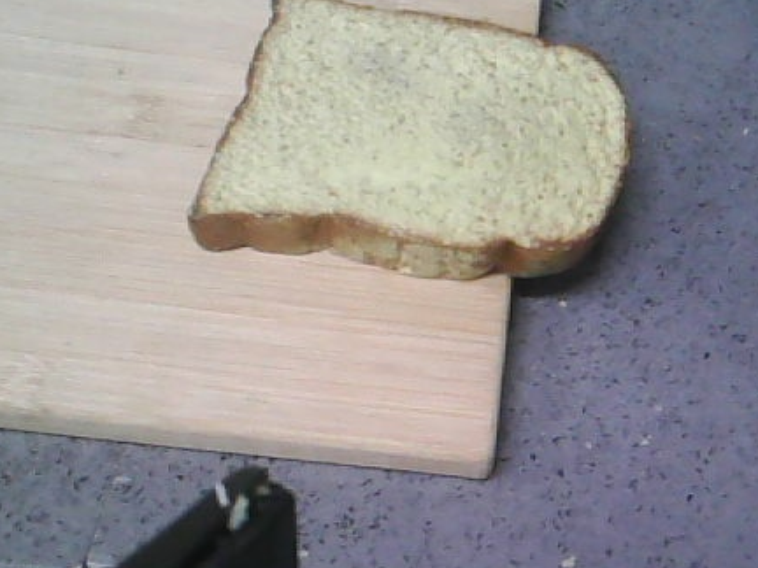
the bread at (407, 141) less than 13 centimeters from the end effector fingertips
Nope
